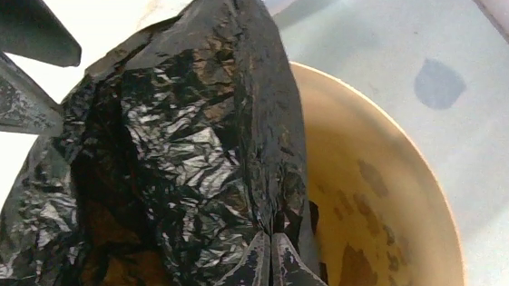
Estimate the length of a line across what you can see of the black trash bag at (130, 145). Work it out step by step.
Actual span ≈ 13.1 cm
Endpoints: (29, 155), (303, 129)
Apparent span = √((303 − 29)² + (155 − 129)²) = 275 px
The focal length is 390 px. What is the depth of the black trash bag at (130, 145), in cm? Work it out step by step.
Distance = focal length × actual span / apparent span = 390 × 13.1 / 275 = 18.6 cm
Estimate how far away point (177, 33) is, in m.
0.19
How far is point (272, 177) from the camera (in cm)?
16.7
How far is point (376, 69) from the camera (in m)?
0.46
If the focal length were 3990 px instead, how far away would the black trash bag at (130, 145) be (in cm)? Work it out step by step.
Distance = focal length × actual span / apparent span = 3990 × 13.1 / 275 = 190.1 cm
